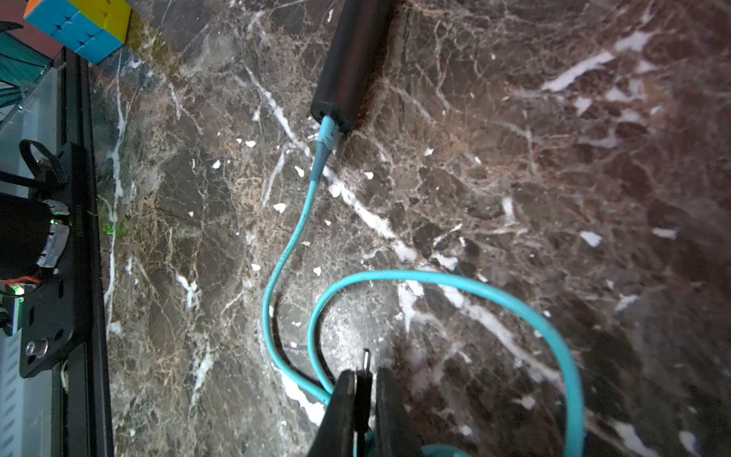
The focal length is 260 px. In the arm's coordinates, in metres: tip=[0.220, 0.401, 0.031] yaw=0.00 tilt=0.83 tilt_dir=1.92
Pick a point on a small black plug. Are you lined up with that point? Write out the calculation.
Small black plug: at (364, 389)
Spot straight below the gripper: (363, 381)
Offset right in the picture ≈ 0.002 m
Offset up in the picture ≈ -0.001 m
Picture right, in the arm's axes = (cos(yaw), sin(yaw)) = (cos(0.00), sin(0.00)) = (1.000, 0.000)
Picture up, in the arm's axes = (-sin(yaw), cos(yaw)) = (0.000, 1.000)
Move = offset right × picture right + offset up × picture up = 0.002 × (1.000, 0.000) + (-0.001) × (0.000, 1.000) = (0.002, -0.001) m
New position = tip + move = (0.220, 0.401) + (0.002, -0.001) = (0.222, 0.400) m
Distance to move = √(0.002² + (-0.001)²) = 0.002 m
Lined up (within 0.02 m)? 0.002 < 0.02, so yes
